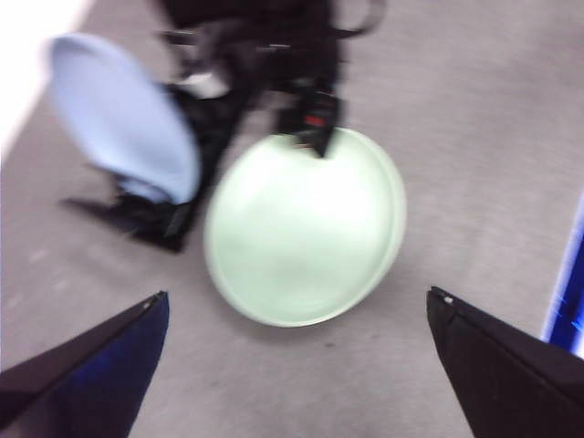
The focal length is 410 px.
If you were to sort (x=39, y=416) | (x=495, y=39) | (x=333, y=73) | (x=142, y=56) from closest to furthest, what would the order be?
1. (x=39, y=416)
2. (x=333, y=73)
3. (x=495, y=39)
4. (x=142, y=56)

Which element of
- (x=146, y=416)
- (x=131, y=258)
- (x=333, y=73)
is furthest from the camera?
(x=131, y=258)

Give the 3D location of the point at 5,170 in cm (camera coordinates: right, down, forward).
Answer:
(-45.7, -7.7, 64.6)

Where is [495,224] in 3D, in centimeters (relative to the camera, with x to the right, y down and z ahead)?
(16.2, 0.4, 34.4)

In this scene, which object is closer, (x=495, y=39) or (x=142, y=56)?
(x=495, y=39)

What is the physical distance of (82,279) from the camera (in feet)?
1.698

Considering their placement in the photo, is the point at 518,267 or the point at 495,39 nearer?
the point at 518,267

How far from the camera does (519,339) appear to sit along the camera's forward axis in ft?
0.314

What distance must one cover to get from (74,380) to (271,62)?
0.330 m

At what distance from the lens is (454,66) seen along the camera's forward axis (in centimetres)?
39.4

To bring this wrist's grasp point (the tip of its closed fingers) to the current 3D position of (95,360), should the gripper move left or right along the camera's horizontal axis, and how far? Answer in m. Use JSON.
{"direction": "left", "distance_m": 0.044}

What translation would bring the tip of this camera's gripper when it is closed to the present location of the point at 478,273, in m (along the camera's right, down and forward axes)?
(0.147, 0.017, 0.207)

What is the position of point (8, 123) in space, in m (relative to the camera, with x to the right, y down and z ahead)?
(-0.466, -0.155, 0.668)

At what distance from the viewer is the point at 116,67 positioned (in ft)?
1.138

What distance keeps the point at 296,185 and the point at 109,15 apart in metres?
0.458

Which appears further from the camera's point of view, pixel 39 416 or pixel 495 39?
pixel 495 39

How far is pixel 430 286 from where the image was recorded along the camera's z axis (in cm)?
35.2

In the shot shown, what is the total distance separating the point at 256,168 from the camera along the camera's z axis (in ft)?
1.468

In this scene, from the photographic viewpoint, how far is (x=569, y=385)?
76mm

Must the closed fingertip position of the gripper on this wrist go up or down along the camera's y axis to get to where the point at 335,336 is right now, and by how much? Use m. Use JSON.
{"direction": "down", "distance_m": 0.079}

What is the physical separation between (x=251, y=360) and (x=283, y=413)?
2.23 inches

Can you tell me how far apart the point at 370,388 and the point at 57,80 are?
1.417 feet

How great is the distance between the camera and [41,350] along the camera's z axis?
51.2cm

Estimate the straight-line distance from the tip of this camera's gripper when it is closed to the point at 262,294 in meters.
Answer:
0.282

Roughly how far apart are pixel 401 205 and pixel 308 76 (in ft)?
0.467

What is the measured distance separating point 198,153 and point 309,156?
134 millimetres

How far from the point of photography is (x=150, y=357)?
0.380ft
